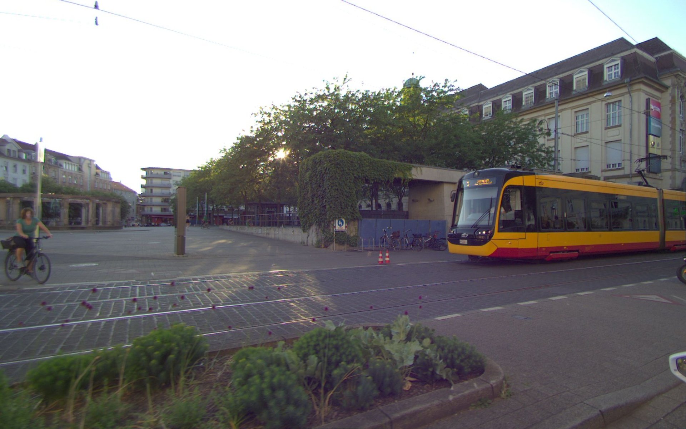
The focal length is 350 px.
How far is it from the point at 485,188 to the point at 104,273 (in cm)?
1267

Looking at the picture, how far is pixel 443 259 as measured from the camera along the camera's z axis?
45.8 feet

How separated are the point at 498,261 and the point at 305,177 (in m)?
11.4

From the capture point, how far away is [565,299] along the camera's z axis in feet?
22.1

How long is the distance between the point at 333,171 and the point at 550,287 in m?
12.0

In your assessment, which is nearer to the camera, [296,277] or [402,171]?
[296,277]

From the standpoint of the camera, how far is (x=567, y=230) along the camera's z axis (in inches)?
540

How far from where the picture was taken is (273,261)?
13093 mm

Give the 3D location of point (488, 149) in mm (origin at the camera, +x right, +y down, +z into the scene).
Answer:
(12645, -5694, 31059)

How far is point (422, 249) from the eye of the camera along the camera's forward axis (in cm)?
1853

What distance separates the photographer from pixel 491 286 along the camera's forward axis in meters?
8.16

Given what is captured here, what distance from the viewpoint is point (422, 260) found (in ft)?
44.2

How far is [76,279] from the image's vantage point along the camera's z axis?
29.7ft

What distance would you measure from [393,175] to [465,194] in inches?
336

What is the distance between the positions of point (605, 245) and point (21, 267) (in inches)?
806

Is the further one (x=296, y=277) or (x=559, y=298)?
(x=296, y=277)

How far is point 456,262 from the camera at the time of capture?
12.9 meters

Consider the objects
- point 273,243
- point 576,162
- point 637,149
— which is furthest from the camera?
point 576,162

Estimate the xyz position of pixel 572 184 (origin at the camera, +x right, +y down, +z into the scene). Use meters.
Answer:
(9.04, -1.26, 14.05)

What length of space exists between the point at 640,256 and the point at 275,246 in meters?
17.2

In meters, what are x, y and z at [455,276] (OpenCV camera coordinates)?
(2.95, 1.54, 9.42)

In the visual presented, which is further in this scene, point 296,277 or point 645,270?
point 645,270

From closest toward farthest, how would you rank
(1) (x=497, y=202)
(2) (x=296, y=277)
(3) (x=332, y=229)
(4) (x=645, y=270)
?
(2) (x=296, y=277) → (4) (x=645, y=270) → (1) (x=497, y=202) → (3) (x=332, y=229)
